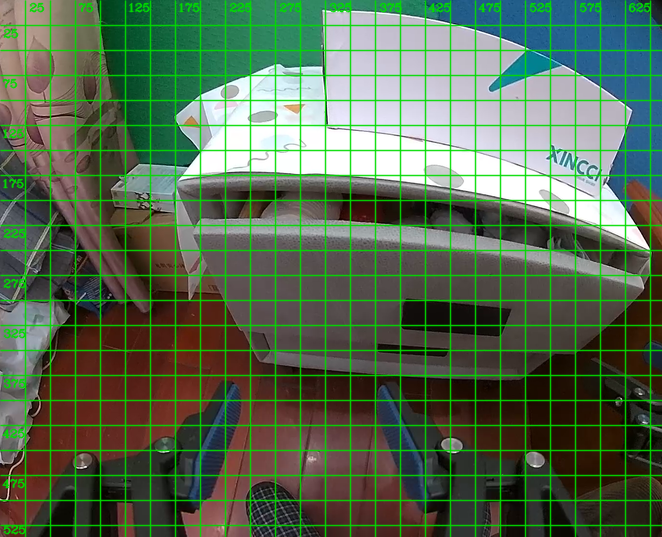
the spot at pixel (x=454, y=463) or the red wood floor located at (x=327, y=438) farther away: red wood floor located at (x=327, y=438)
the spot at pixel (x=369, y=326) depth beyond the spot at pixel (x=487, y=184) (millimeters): 88
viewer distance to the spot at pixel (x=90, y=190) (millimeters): 379
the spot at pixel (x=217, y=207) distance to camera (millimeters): 270
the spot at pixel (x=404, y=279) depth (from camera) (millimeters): 239
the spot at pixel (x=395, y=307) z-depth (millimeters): 270
